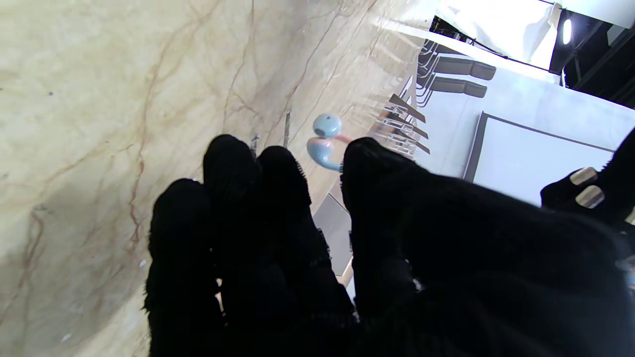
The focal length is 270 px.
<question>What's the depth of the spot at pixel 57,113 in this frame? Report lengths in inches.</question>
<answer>Approximately 3.9 inches.</answer>
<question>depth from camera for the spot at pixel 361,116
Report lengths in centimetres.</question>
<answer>I'd say 56.6 centimetres.</answer>
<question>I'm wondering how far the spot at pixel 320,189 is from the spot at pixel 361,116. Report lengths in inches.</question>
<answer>The distance is about 7.0 inches.</answer>
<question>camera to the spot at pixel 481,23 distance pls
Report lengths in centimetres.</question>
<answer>It's about 327.3 centimetres away.</answer>
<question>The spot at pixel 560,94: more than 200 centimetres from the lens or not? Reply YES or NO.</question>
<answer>NO</answer>
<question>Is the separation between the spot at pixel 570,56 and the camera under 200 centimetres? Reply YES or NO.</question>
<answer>NO</answer>
